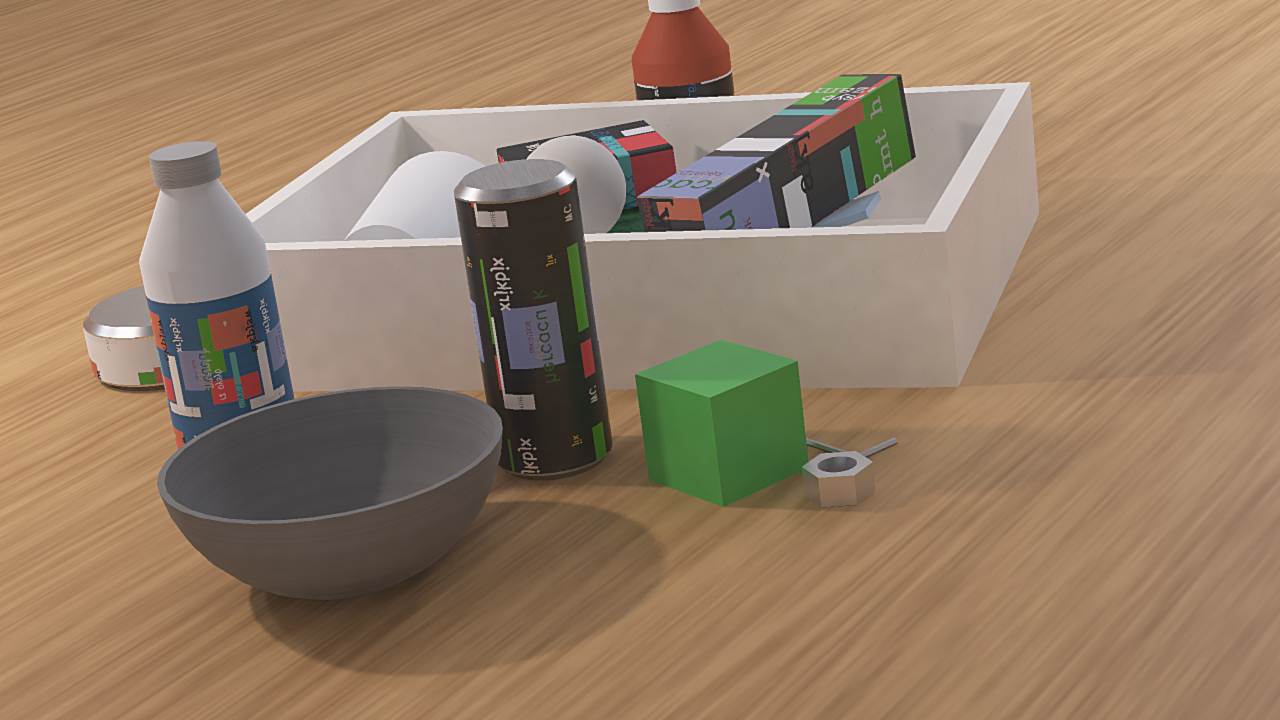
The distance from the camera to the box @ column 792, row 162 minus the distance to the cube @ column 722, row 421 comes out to 202 mm.
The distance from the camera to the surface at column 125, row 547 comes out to 1035 mm.
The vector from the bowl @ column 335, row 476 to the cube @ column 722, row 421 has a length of 173 mm.
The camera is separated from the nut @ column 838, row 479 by 978 mm.
